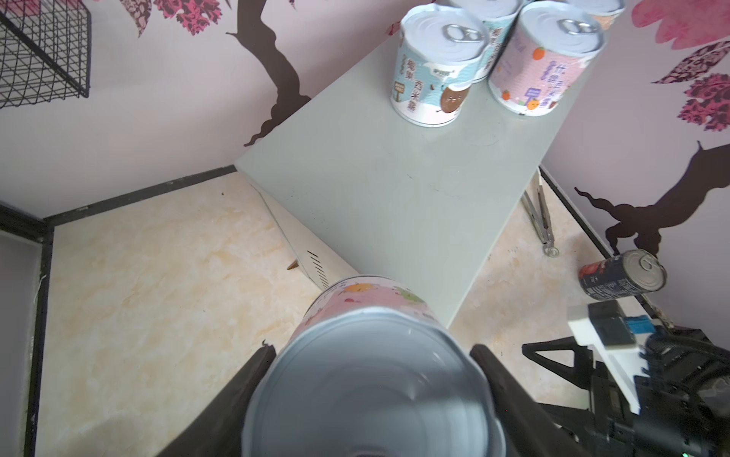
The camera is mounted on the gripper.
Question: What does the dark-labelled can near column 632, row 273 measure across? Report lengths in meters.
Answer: about 0.074 meters

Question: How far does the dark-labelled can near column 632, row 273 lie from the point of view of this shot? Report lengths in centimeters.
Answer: about 46.3 centimeters

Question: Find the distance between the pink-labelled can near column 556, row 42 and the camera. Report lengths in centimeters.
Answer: about 21.8 centimeters

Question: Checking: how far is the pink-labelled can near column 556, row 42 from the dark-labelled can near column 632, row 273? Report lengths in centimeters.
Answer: about 46.6 centimeters

